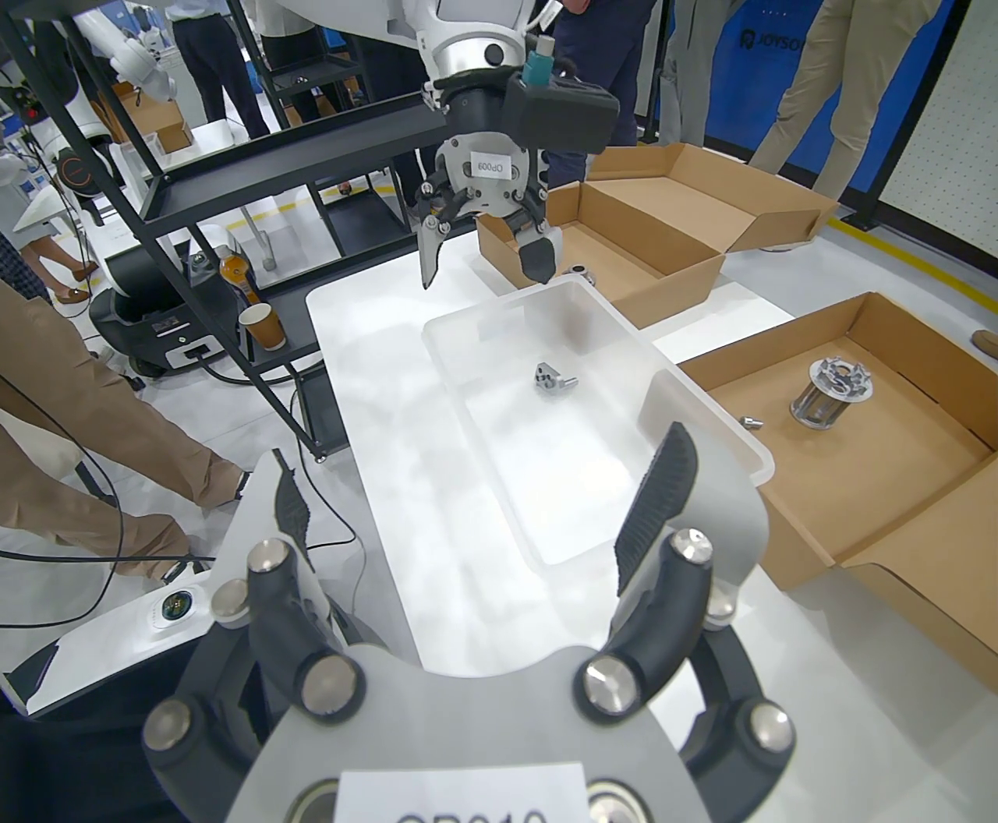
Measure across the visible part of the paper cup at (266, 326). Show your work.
Actual size ~ 11.5 cm
Opposite edges: (248, 307), (283, 344)
Apparent size = sqrt((283 - 248)**2 + (344 - 307)**2) = 51 px
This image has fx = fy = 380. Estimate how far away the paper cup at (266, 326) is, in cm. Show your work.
Depth = focal length * actual size / apparent size = 380 * 11.5 / 51 = 85.7 cm
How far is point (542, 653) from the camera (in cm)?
29.0
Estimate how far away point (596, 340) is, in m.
0.451
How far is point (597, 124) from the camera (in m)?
0.225
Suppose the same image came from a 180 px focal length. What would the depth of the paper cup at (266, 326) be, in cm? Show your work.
Depth = focal length * actual size / apparent size = 180 * 11.5 / 51 = 40.6 cm
